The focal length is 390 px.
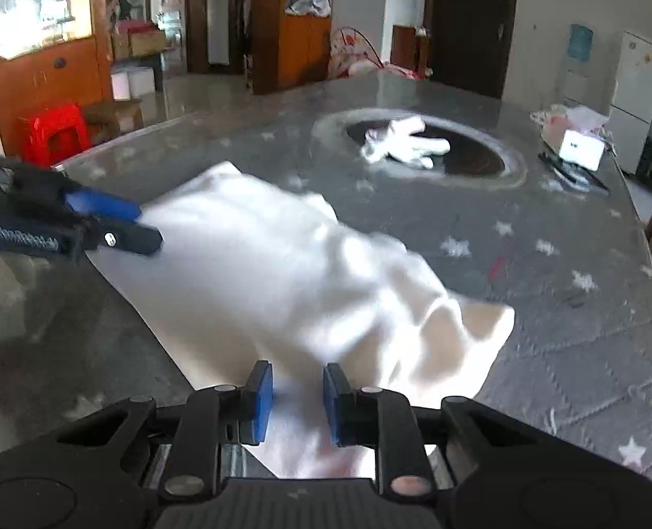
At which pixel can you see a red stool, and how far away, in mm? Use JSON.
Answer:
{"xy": [56, 131], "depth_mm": 1419}

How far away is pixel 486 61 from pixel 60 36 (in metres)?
3.82

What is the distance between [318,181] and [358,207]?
6.2cm

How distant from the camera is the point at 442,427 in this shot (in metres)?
0.08

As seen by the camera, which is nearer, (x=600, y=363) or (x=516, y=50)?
(x=600, y=363)

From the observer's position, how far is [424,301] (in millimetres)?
210

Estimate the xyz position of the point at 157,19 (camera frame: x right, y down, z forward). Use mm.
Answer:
(-1949, -2998, 3636)

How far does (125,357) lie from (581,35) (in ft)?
14.36

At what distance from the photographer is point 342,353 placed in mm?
180

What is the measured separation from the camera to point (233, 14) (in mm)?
3555

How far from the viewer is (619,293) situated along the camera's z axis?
0.28 meters

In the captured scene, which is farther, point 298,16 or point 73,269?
point 298,16

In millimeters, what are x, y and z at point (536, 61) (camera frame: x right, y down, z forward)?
(2188, -2086, 3132)

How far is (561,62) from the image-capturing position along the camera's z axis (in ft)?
9.78

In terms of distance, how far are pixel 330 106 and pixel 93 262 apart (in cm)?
51.6

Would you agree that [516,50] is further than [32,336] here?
Yes

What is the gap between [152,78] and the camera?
346.3 cm

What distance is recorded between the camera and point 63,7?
1.44 metres
